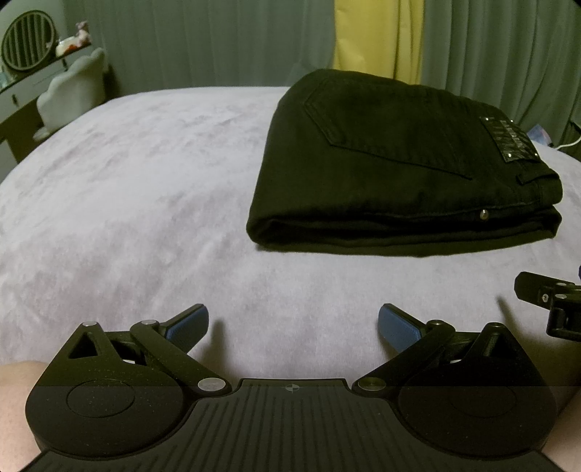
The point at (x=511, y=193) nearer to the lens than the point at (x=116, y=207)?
yep
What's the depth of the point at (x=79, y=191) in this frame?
Looks like 0.268 metres.
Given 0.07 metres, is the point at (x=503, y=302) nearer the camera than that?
nope
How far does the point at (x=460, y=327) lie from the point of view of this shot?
Estimated at 0.142 metres.
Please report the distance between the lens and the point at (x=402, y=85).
Looks like 0.184 metres.
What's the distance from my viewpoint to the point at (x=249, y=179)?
It's 0.256 metres away.
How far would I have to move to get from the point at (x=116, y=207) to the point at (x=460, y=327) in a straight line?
Just about 0.324 metres.
